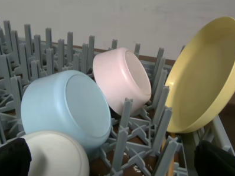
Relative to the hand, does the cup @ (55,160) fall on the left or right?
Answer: Left
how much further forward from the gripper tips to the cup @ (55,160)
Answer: About 0.016 meters
